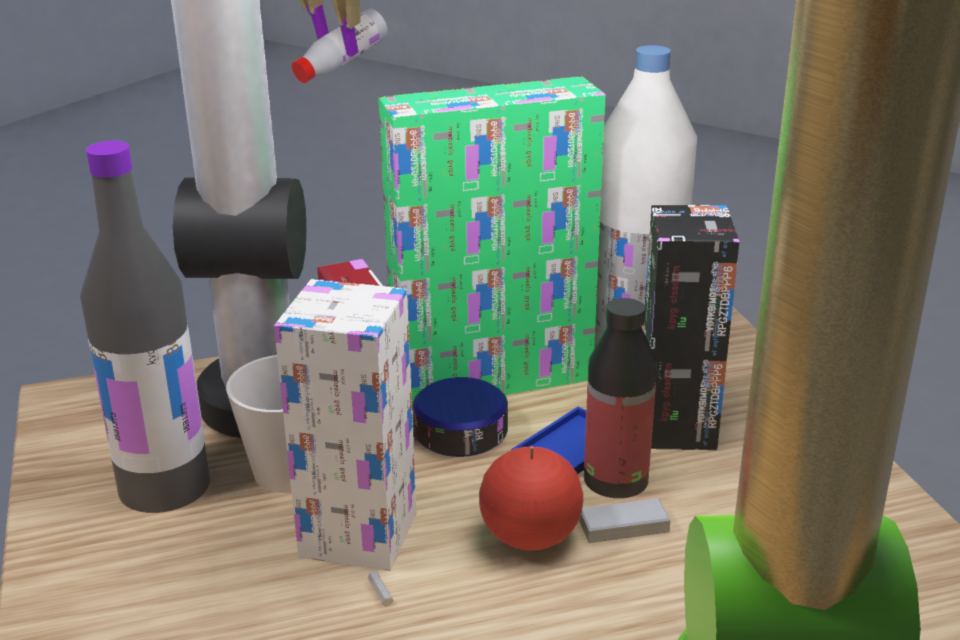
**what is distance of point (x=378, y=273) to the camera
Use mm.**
3060

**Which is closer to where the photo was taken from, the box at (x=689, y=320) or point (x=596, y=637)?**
point (x=596, y=637)

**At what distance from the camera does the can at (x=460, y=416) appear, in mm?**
1019

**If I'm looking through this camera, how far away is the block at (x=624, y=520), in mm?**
924

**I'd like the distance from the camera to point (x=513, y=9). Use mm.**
4314

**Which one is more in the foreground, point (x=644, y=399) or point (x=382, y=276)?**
point (x=644, y=399)

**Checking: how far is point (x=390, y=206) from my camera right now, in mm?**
1018

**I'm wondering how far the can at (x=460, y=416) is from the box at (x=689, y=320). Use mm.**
213

